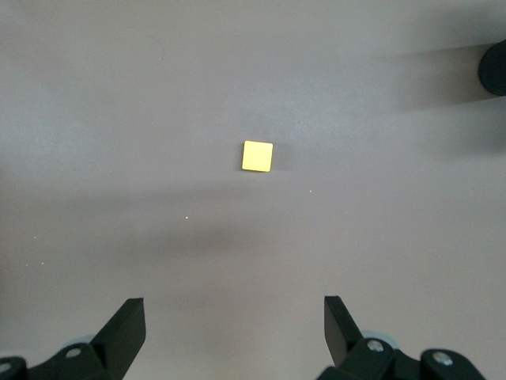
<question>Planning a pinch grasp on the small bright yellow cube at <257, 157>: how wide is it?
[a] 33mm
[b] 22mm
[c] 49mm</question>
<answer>c</answer>
